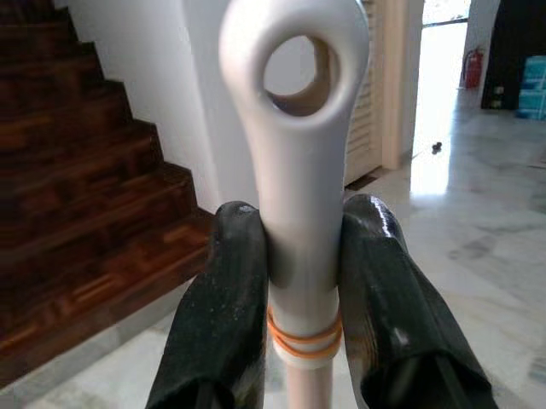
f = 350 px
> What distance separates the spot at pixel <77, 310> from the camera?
Around 35.4 in
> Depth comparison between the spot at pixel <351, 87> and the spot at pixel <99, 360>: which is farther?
The spot at pixel <99, 360>
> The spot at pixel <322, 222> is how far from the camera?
Around 3.1 in
